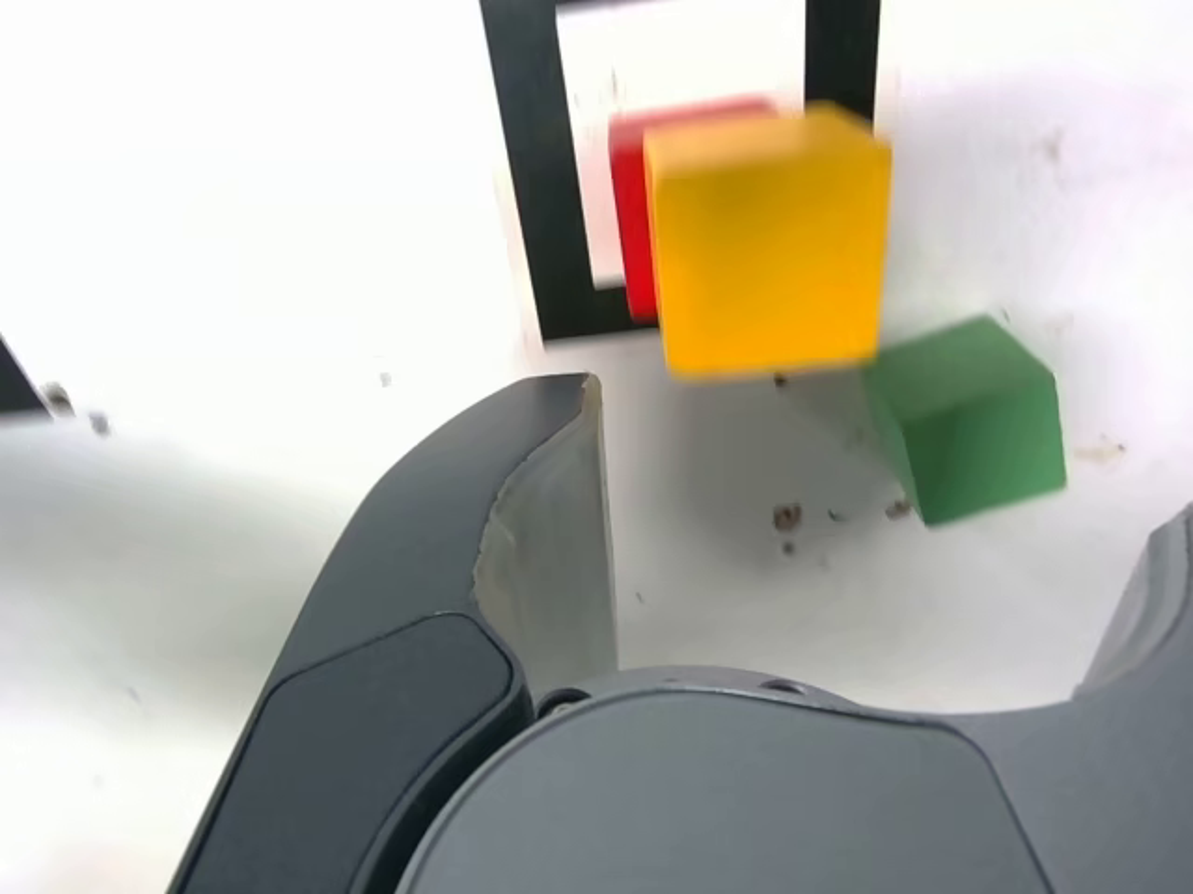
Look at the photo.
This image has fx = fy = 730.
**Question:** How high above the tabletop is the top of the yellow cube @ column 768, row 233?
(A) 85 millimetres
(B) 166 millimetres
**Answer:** A

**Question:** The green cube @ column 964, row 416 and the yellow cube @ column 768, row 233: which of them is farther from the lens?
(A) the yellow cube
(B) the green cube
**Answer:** B

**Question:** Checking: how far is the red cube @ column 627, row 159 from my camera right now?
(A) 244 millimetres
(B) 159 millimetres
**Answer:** B

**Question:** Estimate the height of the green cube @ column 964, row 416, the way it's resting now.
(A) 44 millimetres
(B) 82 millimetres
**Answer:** A

